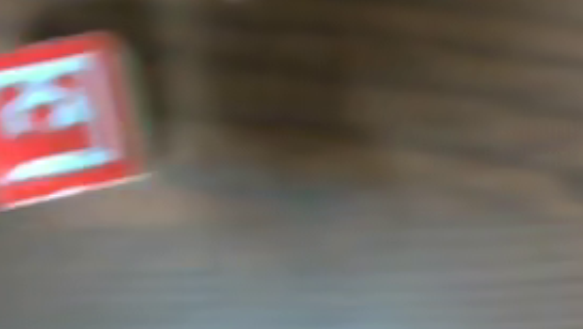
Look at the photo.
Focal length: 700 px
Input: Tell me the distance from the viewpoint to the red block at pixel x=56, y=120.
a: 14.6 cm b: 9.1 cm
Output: a
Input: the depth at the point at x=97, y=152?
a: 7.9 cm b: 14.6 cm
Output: b
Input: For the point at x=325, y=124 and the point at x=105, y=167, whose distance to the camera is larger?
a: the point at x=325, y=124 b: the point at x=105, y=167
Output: a
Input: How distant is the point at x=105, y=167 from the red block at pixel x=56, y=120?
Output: 1.3 cm.
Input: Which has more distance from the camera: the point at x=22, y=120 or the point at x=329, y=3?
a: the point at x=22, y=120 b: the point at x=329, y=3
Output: b
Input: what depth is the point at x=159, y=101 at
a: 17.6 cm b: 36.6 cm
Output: a
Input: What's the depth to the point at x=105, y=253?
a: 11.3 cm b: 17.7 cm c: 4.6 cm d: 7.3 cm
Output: b
